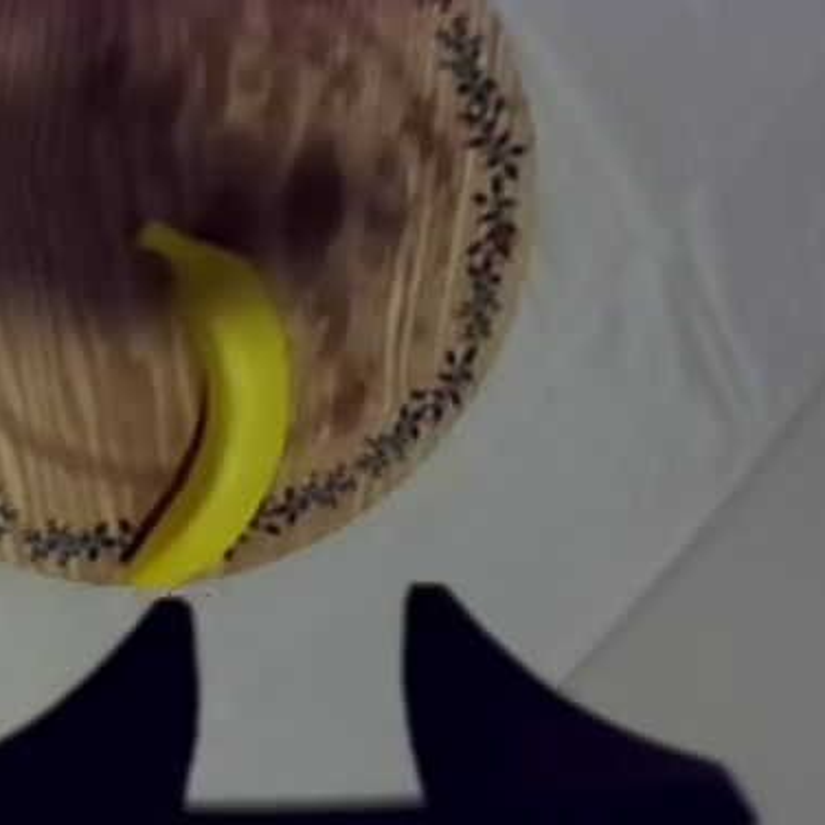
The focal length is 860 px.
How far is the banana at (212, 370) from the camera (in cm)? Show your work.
True span ≈ 12.5 cm
Edges: (206, 569), (216, 249)
Apparent span = √((216 - 206)² + (569 - 249)²) = 320 px
Distance = focal length · true span / apparent span = 860 · 12.5 / 320 = 33.6 cm
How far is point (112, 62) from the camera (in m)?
0.276
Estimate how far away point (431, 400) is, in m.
0.383
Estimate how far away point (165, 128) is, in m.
0.294
